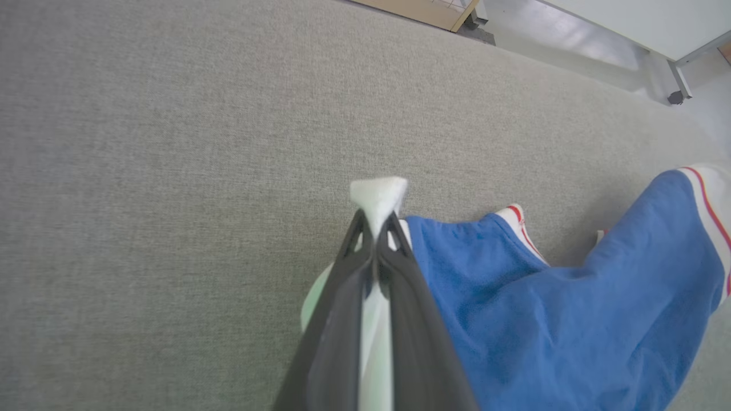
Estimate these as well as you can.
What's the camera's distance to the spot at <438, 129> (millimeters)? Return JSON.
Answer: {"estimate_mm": 220}
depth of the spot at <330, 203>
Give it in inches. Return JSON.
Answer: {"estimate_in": 6.8}
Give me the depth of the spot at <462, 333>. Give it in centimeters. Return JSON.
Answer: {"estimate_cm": 15.4}
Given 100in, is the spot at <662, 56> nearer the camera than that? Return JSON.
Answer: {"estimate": true}
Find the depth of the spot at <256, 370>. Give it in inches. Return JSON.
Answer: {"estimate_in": 5.5}
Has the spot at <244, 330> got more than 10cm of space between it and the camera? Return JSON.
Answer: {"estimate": true}
